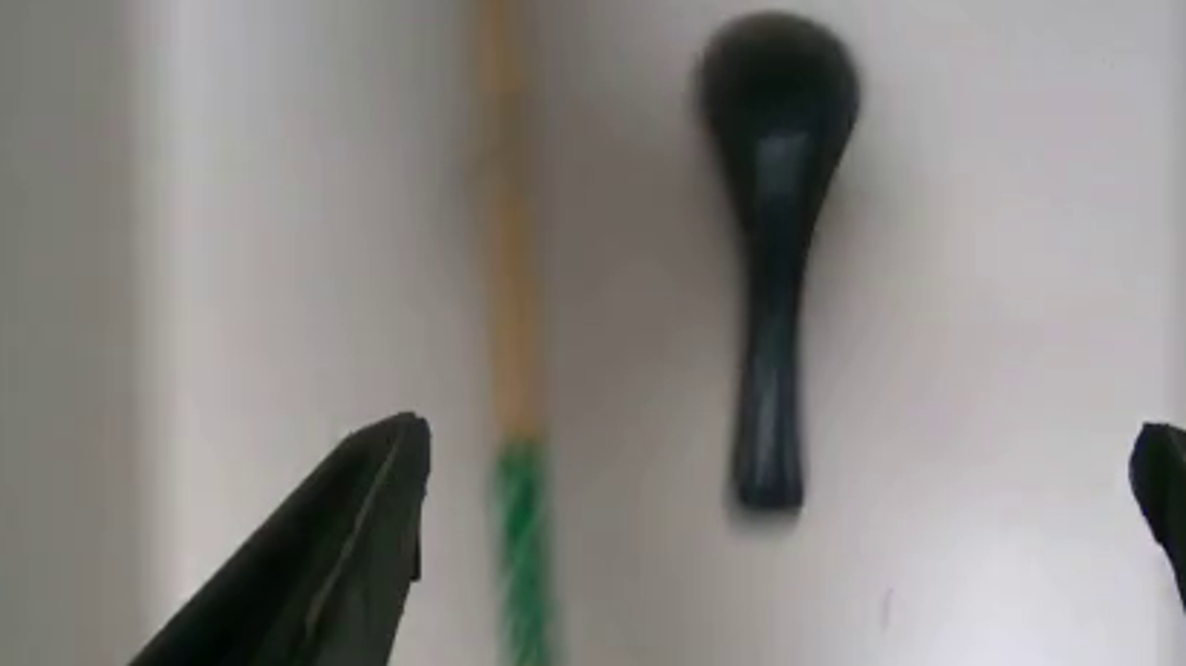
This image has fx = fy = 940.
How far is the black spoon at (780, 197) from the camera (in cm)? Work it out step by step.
True size ≈ 13.6 cm
Opposite edges: (780, 15), (780, 511)
Apparent size = 511 − 15 = 496 px
Depth = focal length × true size / apparent size = 940 × 13.6 / 496 = 25.8 cm
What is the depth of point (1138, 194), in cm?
26.0
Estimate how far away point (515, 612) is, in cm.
26.5
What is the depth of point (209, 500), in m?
0.267
